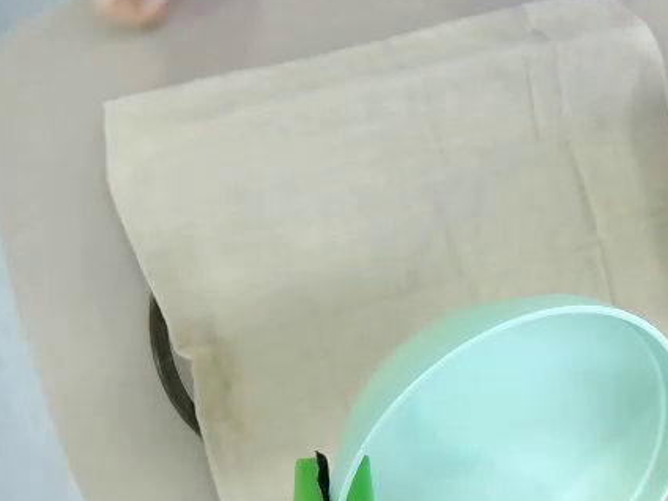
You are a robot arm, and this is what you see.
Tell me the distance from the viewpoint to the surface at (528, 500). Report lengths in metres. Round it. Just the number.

0.16

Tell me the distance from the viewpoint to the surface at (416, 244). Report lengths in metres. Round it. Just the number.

0.39

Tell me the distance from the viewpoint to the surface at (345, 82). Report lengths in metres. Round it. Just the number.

0.39

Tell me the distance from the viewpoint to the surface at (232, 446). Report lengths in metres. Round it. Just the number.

0.38

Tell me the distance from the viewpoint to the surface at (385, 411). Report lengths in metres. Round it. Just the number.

0.12

